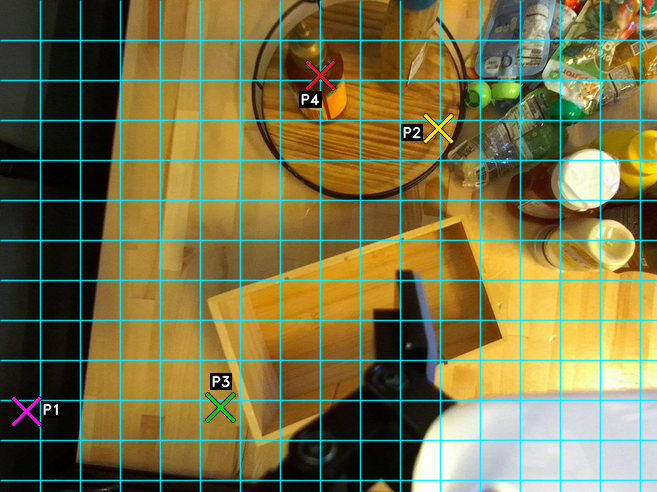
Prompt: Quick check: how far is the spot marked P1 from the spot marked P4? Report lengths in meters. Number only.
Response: 0.637

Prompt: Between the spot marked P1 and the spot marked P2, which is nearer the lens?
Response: spot marked P2

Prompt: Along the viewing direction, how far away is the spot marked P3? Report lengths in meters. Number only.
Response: 0.581

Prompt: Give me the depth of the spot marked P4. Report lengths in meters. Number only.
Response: 0.436

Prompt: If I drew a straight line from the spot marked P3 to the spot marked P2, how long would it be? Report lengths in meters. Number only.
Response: 0.418

